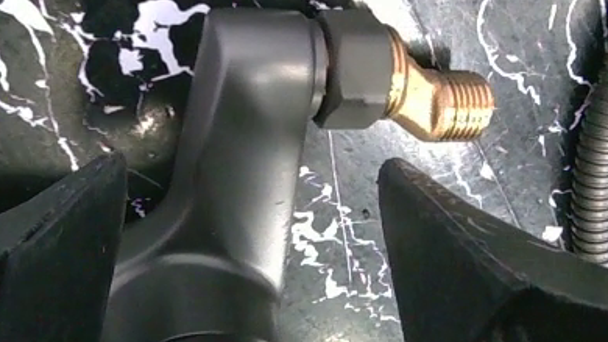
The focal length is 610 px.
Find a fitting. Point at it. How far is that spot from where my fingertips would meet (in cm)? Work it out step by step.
Where the fingertips would meet: pixel (251, 169), depth ≈ 14.9 cm
Fitting: pixel (441, 106), depth ≈ 15.9 cm
Forward = object depth − fingertip depth = 15.9 − 14.9 = 1.0 cm
Right of the fingertips ≈ 5.0 cm
Down from the fingertips ≈ -1.5 cm
Straight-line distance = √(forward² + right² + down²) = √(1.0² + 5.0² + (-1.5)²) = 5.3 cm
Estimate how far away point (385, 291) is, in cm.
20.7
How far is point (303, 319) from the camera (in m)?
0.208
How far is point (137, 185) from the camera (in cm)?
18.5
